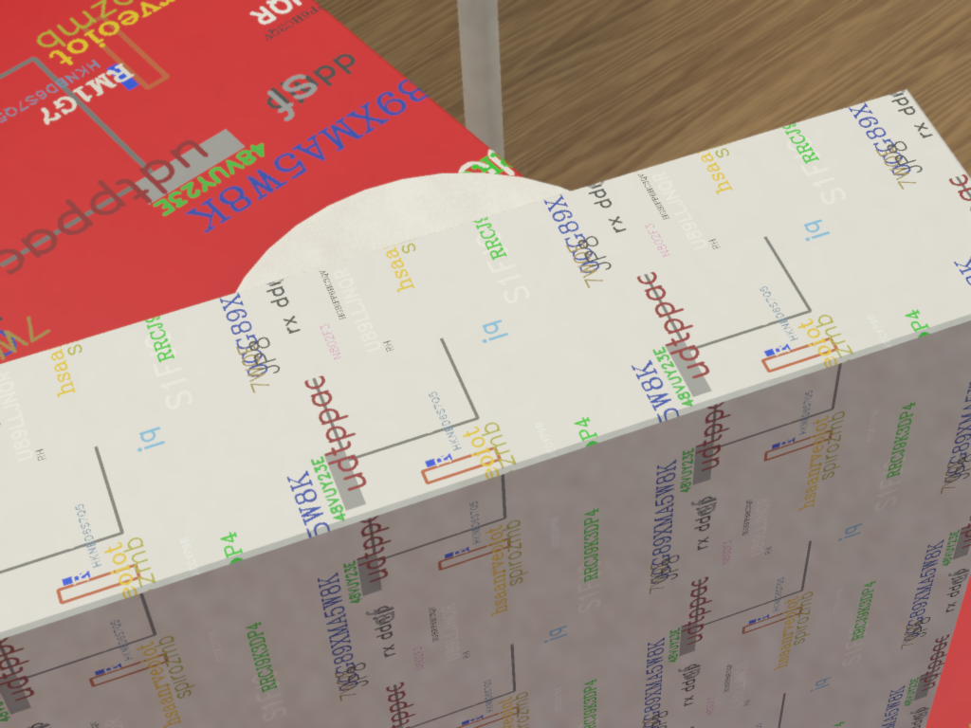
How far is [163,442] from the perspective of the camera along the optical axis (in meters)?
0.35

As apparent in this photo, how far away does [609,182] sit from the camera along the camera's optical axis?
1.248ft

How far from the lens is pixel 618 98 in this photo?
5.716 feet

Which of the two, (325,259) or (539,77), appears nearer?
(325,259)

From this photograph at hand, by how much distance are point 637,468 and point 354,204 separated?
1.436ft

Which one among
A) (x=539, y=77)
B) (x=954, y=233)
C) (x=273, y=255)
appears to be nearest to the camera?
(x=954, y=233)

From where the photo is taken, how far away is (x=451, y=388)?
35.2cm

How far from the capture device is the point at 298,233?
2.527ft

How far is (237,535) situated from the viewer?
335 millimetres

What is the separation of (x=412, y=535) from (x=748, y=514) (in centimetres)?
7.2

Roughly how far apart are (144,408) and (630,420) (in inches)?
3.35

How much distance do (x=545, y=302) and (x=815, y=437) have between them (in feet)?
0.18

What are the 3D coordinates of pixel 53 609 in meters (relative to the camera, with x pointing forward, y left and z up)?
(0.328, 0.071, -0.040)

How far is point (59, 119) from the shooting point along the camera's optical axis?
841 mm

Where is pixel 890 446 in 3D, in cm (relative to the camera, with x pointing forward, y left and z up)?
(38.2, -7.7, -1.6)

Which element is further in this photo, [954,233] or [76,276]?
[76,276]

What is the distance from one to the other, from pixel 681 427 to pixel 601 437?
0.01m

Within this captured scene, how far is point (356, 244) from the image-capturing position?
2.542 ft

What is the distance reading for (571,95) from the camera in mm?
1747

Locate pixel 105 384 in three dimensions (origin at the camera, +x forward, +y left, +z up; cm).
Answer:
(35.6, 6.7, -0.4)

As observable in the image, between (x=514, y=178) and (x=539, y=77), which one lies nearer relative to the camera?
(x=514, y=178)

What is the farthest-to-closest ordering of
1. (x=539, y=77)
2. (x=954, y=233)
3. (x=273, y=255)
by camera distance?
(x=539, y=77) > (x=273, y=255) > (x=954, y=233)

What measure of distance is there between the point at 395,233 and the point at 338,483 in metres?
0.44
